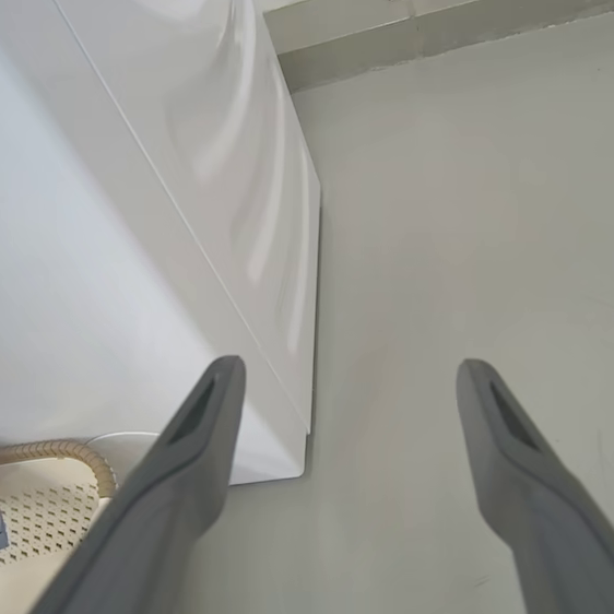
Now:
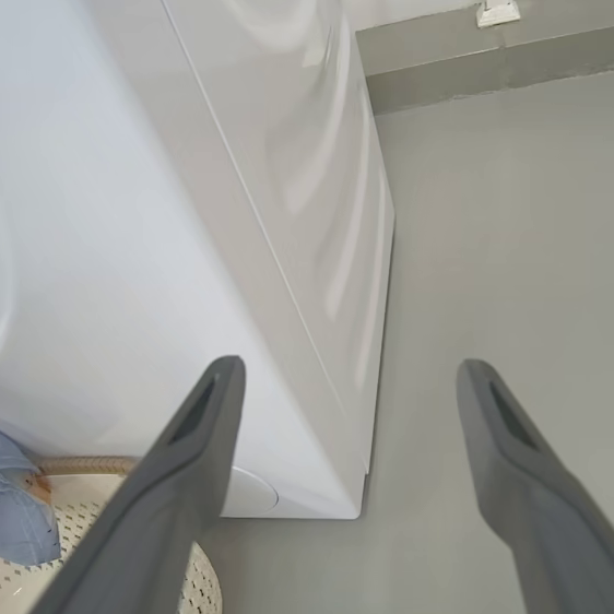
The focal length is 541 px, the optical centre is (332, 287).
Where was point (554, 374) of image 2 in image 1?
[477, 320]
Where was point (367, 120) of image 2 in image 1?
[281, 93]
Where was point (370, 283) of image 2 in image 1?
[298, 251]
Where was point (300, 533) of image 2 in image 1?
[249, 496]
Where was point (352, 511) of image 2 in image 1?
[295, 470]
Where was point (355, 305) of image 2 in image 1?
[282, 271]
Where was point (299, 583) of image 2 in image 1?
[251, 542]
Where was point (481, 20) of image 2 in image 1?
out of view
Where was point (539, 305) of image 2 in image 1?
[460, 258]
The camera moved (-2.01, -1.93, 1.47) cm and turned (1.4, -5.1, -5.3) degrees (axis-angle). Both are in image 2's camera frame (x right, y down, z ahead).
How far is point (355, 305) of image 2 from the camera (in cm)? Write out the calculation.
Same point in image 1: (282, 271)
Lens distortion: small
With the camera's turn undone = (282, 271) rotated by (-1.4, 5.1, 5.3) degrees = (331, 282)
Parallax in x = 331 - 355 = -24 px
Pixels from centre = 331 - 332 = -1 px
Depth = (focal length * move right - pixels from centre * move ahead) / parallax = (541 * (-2.01) - (-1) * 1.47) / (-24) = (-1087.41 - (-1.47)) / (-24) = -1085.94 / (-24) = 45.2 cm
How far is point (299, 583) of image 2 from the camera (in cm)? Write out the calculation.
Same point in image 1: (251, 542)
Lens distortion: small
With the camera's turn undone = (251, 542) rotated by (-1.4, 5.1, 5.3) degrees = (275, 549)
Parallax in y = 549 - 583 = -34 px
Pixels from centre = 549 - 287 = 262 px
Depth = (focal length * move down - pixels from centre * move ahead) / parallax = (541 * (-1.93) - 262 * 1.47) / (-34) = (-1044.13 - 385.14) / (-34) = -1429.27 / (-34) = 42.0 cm
